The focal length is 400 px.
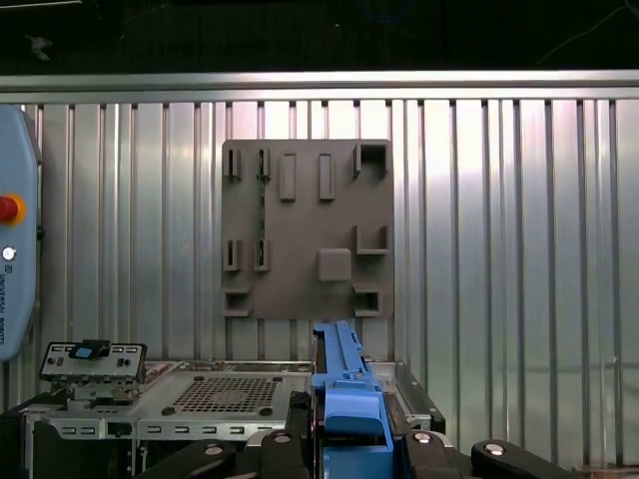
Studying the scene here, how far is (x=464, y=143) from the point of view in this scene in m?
0.488

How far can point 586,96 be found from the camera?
19.12 inches

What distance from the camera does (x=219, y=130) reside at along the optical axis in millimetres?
488

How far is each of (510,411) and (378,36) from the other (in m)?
1.224

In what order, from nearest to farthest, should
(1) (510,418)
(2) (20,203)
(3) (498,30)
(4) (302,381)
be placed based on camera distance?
(4) (302,381)
(2) (20,203)
(1) (510,418)
(3) (498,30)

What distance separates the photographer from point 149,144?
1.601 feet

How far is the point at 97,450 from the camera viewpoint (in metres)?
0.445

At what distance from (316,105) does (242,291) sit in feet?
0.802

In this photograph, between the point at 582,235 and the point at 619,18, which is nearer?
the point at 582,235

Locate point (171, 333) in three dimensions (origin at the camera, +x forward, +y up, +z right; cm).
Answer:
(48.4, -11.0, -18.3)

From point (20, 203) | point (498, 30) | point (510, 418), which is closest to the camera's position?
point (20, 203)

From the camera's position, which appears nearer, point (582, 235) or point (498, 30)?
point (582, 235)

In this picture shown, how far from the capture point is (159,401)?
13.67 inches

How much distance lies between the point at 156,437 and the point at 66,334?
25.8 centimetres

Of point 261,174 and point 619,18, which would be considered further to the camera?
point 619,18

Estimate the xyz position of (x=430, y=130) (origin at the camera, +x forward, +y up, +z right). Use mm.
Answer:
(488, 142, 138)

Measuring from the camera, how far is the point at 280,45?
1312 mm

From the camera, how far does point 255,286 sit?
474 millimetres

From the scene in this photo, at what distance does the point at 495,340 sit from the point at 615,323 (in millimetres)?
151

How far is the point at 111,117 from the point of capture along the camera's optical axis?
489mm

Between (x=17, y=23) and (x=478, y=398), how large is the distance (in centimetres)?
168.2

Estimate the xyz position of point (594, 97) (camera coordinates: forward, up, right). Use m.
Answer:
(0.485, 0.183, 0.342)

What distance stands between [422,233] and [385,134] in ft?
0.428
